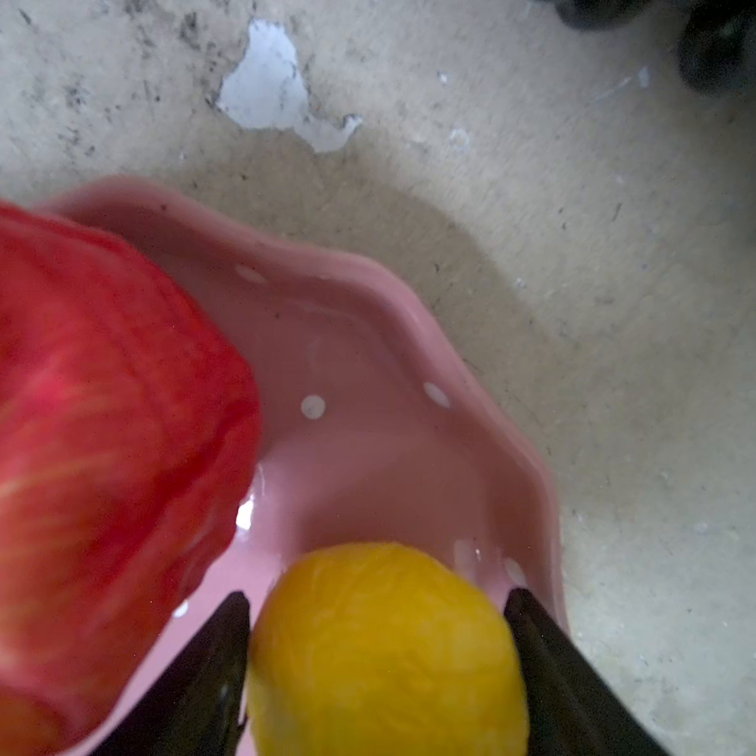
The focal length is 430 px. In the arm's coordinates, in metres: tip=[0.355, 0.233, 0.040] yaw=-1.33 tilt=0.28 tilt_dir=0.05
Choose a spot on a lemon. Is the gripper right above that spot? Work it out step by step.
Lemon: pixel (387, 653)
Going straight down, the gripper lands at: (370, 544)
Gap right in the image ~ 0.000 m
Gap up in the image ~ 0.014 m, after correcting for the viewing angle (in raw pixels, the point is below the landing spot)
Image right, in the arm's axes = (cos(yaw), sin(yaw)) = (cos(-1.33), sin(-1.33)) = (0.238, -0.971)
Image up, in the arm's axes = (-sin(yaw), cos(yaw)) = (0.971, 0.238)
Move = gap right * image right + gap up * image up = 0.000 * (0.238, -0.971) + 0.014 * (0.971, 0.238) = (0.014, 0.003) m
Target = tip + move = (0.355, 0.233) + (0.014, 0.003) = (0.369, 0.236) m
Distance to move = sqrt(0.014**2 + 0.003**2) = 0.014 m
Lined up (within 0.02 m)? 0.014 < 0.02, so yes
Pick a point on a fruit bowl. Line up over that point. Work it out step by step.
Fruit bowl: pixel (425, 338)
Going straight down, the gripper lands at: (370, 544)
Gap right in the image ~ 0.009 m
Gap up in the image ~ 0.058 m
Image right, in the arm's axes = (cos(yaw), sin(yaw)) = (cos(-1.33), sin(-1.33)) = (0.238, -0.971)
Image up, in the arm's axes = (-sin(yaw), cos(yaw)) = (0.971, 0.238)
Move = gap right * image right + gap up * image up = 0.009 * (0.238, -0.971) + 0.058 * (0.971, 0.238) = (0.058, 0.005) m
Target = tip + move = (0.355, 0.233) + (0.058, 0.005) = (0.413, 0.238) m
Distance to move = sqrt(0.058**2 + 0.005**2) = 0.058 m
Already lined up (within 0.02 m)? 0.058 >= 0.02, so no
